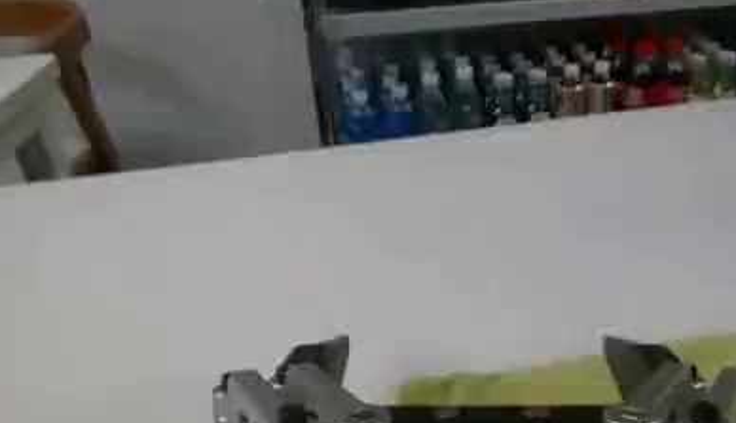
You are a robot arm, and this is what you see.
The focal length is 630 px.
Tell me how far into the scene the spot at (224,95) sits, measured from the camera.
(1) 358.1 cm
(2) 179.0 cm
2
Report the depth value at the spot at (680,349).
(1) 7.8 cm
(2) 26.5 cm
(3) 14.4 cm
2
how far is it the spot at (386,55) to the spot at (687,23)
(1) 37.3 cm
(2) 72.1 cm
2
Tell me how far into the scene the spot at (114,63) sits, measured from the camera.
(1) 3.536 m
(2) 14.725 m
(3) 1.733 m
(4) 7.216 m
3
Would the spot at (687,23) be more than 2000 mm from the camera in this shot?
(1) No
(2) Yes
1
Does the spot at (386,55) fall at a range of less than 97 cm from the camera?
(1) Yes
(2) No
2
